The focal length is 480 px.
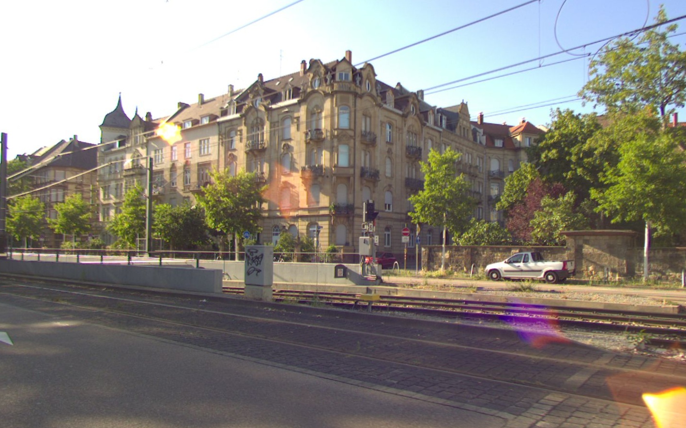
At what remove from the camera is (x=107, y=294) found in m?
14.3

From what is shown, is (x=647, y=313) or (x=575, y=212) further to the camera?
(x=575, y=212)

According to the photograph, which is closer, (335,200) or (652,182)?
(652,182)

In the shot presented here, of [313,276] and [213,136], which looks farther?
[213,136]

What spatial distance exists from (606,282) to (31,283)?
24744 millimetres

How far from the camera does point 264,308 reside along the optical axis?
10962 millimetres

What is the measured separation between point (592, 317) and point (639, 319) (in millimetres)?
973

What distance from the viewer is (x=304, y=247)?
1629 inches

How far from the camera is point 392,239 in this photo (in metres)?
51.9

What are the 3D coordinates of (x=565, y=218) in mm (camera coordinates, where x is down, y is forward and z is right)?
(291, 28265, 13029)

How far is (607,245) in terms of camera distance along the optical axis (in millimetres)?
25910

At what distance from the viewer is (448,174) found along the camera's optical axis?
27.8 m

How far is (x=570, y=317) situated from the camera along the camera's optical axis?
11.9 metres

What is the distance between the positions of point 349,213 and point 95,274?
29.9m

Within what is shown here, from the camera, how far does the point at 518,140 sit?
7281 centimetres

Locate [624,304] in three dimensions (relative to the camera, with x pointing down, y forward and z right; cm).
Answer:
(245, 1329, 781)

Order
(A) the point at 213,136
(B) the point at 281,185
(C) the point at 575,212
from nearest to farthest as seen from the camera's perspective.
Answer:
(C) the point at 575,212
(B) the point at 281,185
(A) the point at 213,136

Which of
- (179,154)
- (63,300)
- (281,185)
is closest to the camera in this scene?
(63,300)

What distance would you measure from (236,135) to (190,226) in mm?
11857

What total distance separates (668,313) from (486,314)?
16.8 ft

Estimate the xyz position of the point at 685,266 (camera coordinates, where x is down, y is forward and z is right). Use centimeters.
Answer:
(255, 2367, 1692)

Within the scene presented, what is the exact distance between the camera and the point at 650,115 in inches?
882

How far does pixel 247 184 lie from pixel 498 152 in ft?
148
